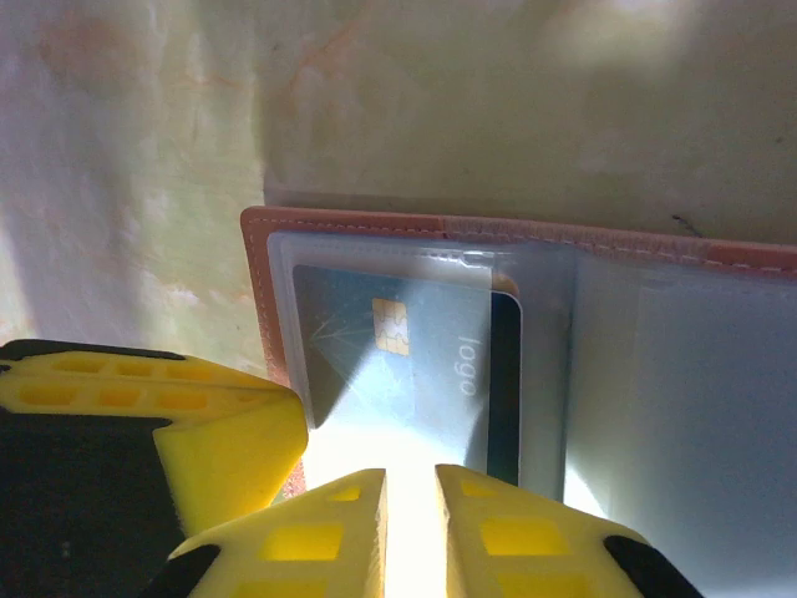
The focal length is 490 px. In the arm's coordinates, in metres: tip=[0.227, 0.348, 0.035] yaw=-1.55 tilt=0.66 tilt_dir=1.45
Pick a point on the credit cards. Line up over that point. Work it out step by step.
Credit cards: at (374, 361)
Where the gripper would land: (434, 467)
Gap right in the image ≈ -0.015 m
Gap up in the image ≈ 0.020 m
Image right, in the arm's axes = (cos(yaw), sin(yaw)) = (cos(-1.55), sin(-1.55)) = (0.021, -1.000)
Image up, in the arm's axes = (-sin(yaw), cos(yaw)) = (1.000, 0.021)
Move = gap right × image right + gap up × image up = -0.015 × (0.021, -1.000) + 0.020 × (1.000, 0.021) = (0.020, 0.015) m
New position = tip + move = (0.227, 0.348) + (0.020, 0.015) = (0.247, 0.363) m
Distance to move = √(0.020² + 0.015²) = 0.025 m
Already lined up (within 0.02 m)? 0.025 ≥ 0.02, so no
